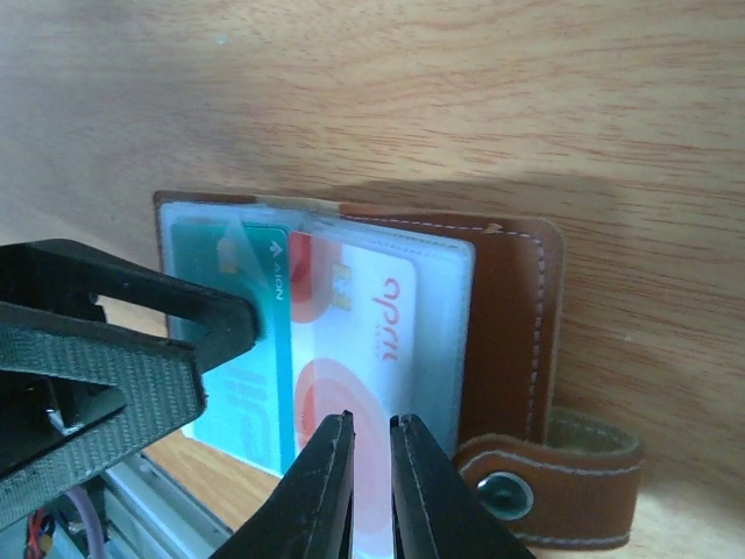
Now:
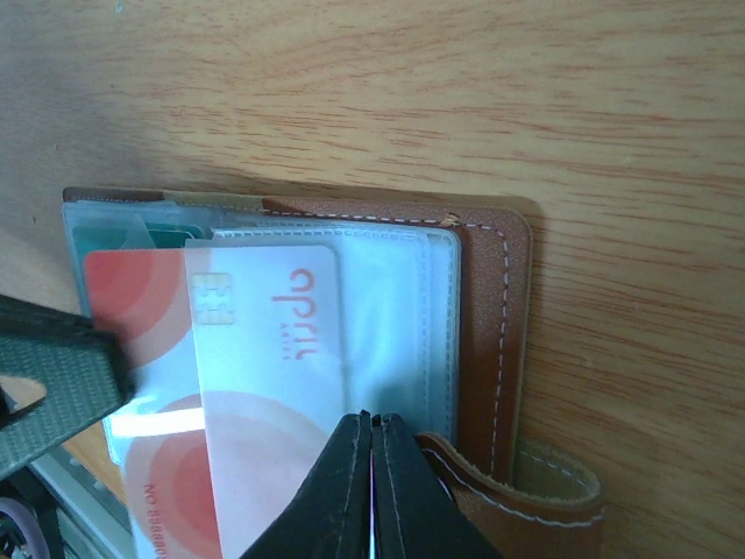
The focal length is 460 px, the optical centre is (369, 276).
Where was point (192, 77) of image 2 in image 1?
[286, 100]
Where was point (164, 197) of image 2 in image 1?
[257, 200]
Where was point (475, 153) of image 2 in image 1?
[537, 170]
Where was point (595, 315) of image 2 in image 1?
[632, 299]
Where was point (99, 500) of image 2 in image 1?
[146, 481]
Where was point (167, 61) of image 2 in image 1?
[263, 85]
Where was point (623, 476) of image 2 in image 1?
[652, 431]
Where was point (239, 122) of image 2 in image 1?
[328, 139]
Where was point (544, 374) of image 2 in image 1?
[588, 348]
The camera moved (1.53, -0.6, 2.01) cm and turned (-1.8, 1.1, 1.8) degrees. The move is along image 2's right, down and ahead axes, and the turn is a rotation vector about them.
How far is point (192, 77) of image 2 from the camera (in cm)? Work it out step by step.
In image 1: (286, 100)
Lens distortion: small
With the camera's turn undone = (286, 100) rotated by (1.8, -1.1, -1.8) degrees = (270, 85)
Shift in x = 270 − 192 = 78 px
Pixels from centre = 270 − 369 = -99 px
Depth = (focal length × move right − pixels from centre × move ahead) / shift = (460 × 1.53 − (-99) × 2.01) / 78 = (703.8 − (-198.99)) / 78 = 902.79 / 78 = 11.6 cm
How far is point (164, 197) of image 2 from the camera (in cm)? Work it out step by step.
In image 1: (257, 200)
Lens distortion: small
With the camera's turn undone = (257, 200) rotated by (1.8, -1.1, -1.8) degrees = (244, 188)
Shift in x = 244 − 164 = 80 px
Pixels from centre = 244 − 369 = -125 px
Depth = (focal length × move right − pixels from centre × move ahead) / shift = (460 × 1.53 − (-125) × 2.01) / 80 = (703.8 − (-251.25)) / 80 = 955.05 / 80 = 11.9 cm
